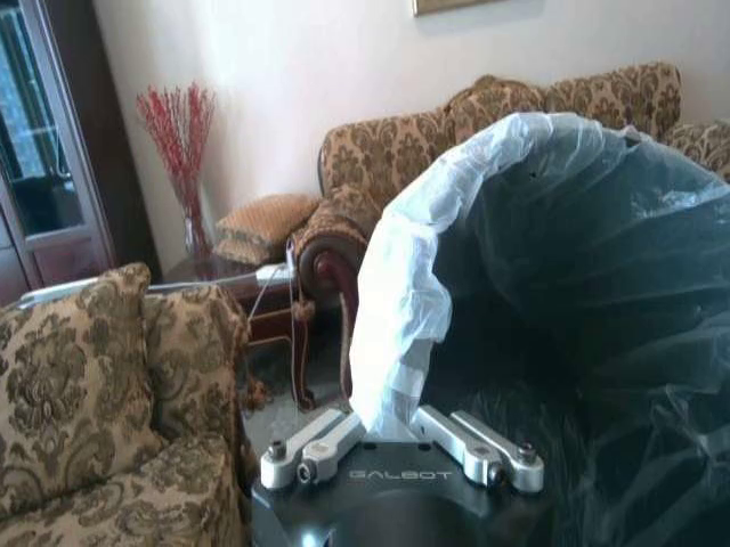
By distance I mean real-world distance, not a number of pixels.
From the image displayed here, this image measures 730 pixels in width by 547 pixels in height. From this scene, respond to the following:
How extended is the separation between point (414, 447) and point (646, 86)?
8.478 ft

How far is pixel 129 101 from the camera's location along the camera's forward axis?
2.18 meters

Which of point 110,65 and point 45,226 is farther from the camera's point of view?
point 110,65

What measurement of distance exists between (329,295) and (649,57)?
7.708 ft

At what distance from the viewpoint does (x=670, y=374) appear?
0.821 feet

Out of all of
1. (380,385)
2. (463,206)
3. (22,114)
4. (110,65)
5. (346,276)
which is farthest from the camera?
(110,65)

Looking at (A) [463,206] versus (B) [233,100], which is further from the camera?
(B) [233,100]

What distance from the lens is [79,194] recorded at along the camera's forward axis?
1.88 meters

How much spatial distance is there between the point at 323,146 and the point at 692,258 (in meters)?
1.99

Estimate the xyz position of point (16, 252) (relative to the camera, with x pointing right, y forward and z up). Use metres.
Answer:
(-1.841, 1.909, 0.094)

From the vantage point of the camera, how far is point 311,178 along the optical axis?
232.7 centimetres

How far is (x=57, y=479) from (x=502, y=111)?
217.1 cm

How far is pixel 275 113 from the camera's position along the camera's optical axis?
224.8cm

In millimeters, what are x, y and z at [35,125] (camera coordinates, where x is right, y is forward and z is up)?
(-1689, 1853, 569)

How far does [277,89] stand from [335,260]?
115.5 cm

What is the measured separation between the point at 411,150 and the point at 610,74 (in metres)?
1.21

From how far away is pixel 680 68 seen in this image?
7.701ft

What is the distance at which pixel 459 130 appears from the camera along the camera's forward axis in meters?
2.09

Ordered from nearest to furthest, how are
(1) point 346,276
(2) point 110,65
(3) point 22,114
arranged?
1. (1) point 346,276
2. (3) point 22,114
3. (2) point 110,65

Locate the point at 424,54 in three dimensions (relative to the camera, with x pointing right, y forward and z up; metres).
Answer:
(0.326, 2.259, 1.019)

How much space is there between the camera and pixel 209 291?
108.1cm

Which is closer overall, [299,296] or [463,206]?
[463,206]

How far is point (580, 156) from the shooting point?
230 mm
